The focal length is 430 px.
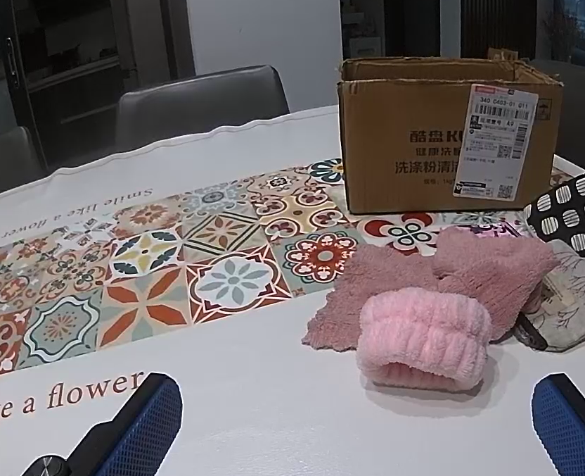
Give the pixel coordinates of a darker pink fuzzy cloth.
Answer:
(453, 284)

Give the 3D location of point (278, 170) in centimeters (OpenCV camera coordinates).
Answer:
(-2.2, -9.7, 61.7)

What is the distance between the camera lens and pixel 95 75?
121.07 inches

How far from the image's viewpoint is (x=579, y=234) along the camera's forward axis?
1.113 ft

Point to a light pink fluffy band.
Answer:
(422, 347)

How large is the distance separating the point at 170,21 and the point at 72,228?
118.1 centimetres

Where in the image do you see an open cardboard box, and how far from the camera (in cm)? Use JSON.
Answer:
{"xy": [450, 132], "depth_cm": 40.3}

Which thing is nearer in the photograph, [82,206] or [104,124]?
[82,206]

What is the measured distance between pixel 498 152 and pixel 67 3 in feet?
12.712

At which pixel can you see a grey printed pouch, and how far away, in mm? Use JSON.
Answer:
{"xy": [569, 301], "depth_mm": 282}

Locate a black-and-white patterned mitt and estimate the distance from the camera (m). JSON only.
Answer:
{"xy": [573, 217], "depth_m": 0.343}

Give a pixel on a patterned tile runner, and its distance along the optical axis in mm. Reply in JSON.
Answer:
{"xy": [81, 284], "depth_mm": 428}

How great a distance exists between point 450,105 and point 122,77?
67.14 inches

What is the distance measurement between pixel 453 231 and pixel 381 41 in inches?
146.06

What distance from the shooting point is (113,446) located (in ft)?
0.259

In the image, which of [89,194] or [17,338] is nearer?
[17,338]

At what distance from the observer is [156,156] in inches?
30.02

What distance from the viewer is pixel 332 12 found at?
5.026 feet

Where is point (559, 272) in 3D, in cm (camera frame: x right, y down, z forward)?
(21.6, 2.7, 30.3)

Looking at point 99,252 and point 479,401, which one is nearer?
point 479,401

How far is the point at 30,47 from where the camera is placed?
305.2cm

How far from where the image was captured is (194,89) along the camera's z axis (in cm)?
86.2

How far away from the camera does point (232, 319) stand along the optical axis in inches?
13.87
